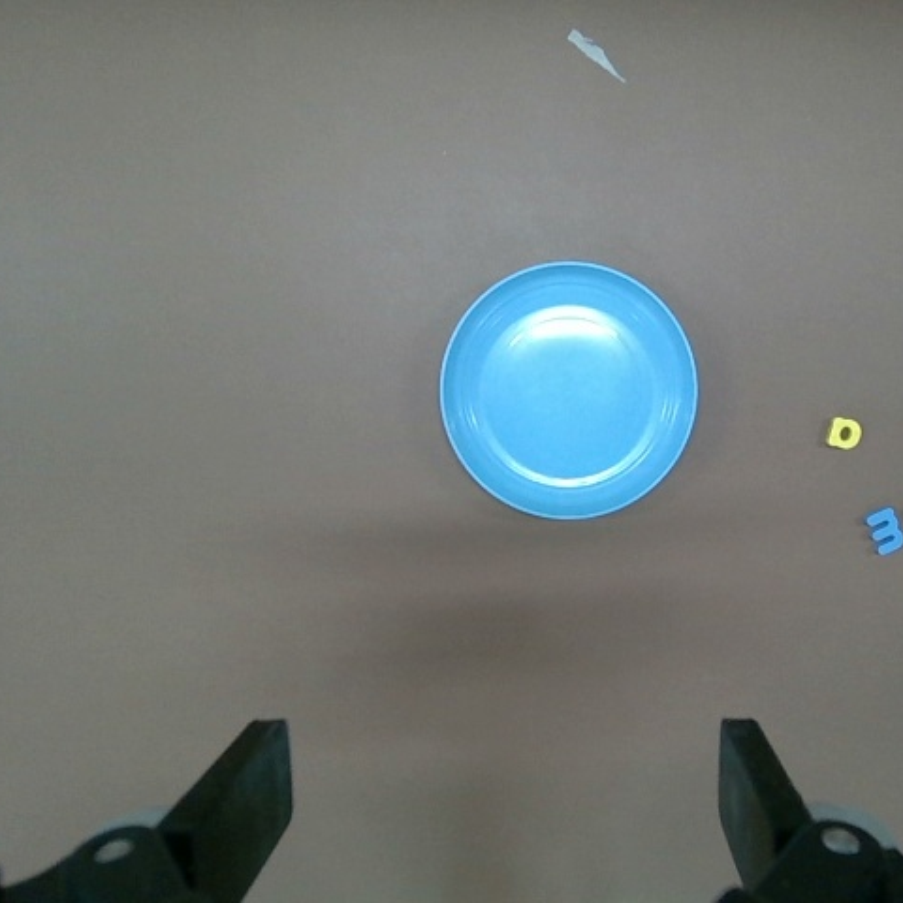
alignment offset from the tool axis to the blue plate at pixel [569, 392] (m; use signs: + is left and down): (-0.02, -0.08)
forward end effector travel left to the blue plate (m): 0.42
